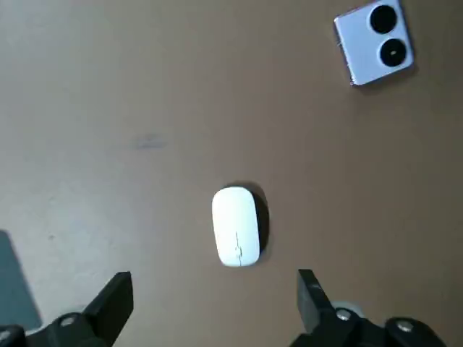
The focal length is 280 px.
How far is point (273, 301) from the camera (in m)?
0.41
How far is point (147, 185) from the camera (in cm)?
38.2
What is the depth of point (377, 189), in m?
0.38
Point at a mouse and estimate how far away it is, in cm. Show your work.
Position in the image: (235, 223)
Endpoints: (232, 186), (239, 266)
Apparent span = √((239 - 232)² + (266 - 186)²) = 80 px
Actual span ≈ 11.2 cm
Distance = focal length × actual span / apparent span = 280 × 11.2 / 80 = 39.2 cm
